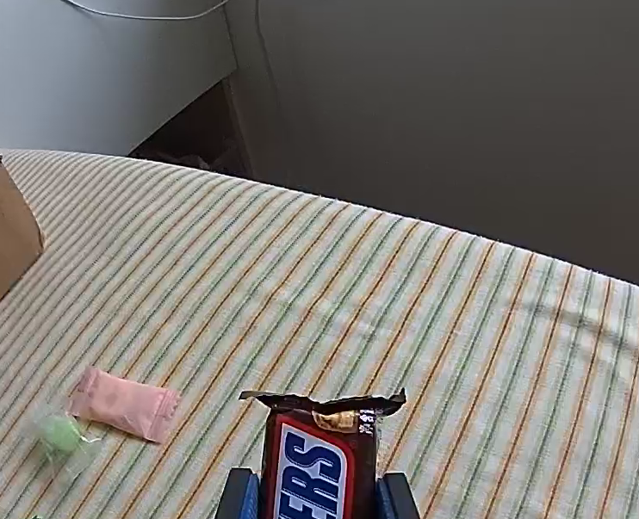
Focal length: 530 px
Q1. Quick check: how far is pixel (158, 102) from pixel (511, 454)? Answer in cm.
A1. It's about 59.5 centimeters.

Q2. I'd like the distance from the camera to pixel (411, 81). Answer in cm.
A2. 60.0 centimeters, roughly.

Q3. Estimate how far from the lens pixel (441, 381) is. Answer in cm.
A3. It's about 18.6 centimeters away.

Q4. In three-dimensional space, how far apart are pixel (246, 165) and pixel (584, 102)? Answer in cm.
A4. I'd say 51.6 centimeters.

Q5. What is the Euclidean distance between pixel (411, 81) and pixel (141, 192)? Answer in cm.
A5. That's roughly 40.6 centimeters.

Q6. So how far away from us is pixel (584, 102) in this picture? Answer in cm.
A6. 50.3 centimeters.

